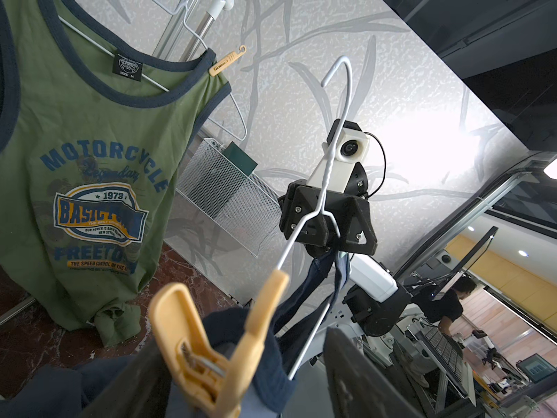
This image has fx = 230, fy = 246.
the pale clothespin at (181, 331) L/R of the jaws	Left.
